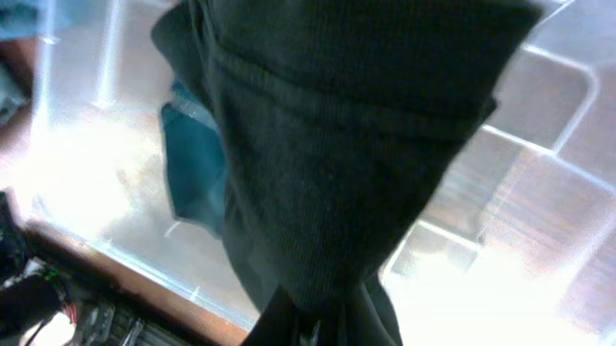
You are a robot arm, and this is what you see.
**Question:** quick q: the spot at x=63, y=318 farther from cam than the spot at x=108, y=157?
**Answer:** yes

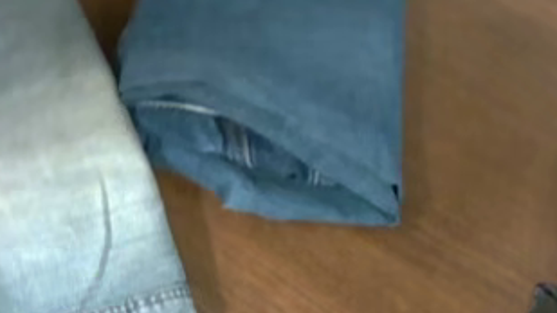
**Question:** quick q: the spot at x=161, y=175 farther from cam than the spot at x=8, y=116?
**Answer:** yes

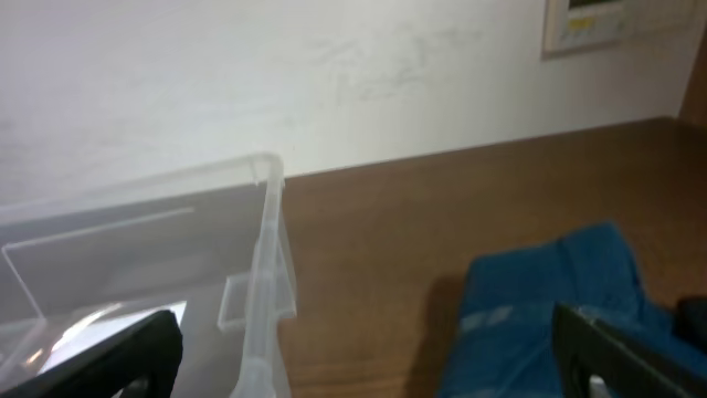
**Question:** quick q: the spot at x=211, y=171 farther from cam than the spot at x=64, y=43?
**Answer:** no

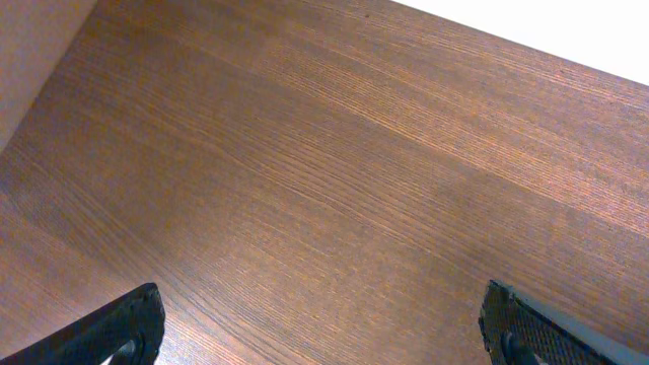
**Question:** quick q: the spot at x=563, y=197 farther from cam than the spot at x=248, y=105?
**Answer:** no

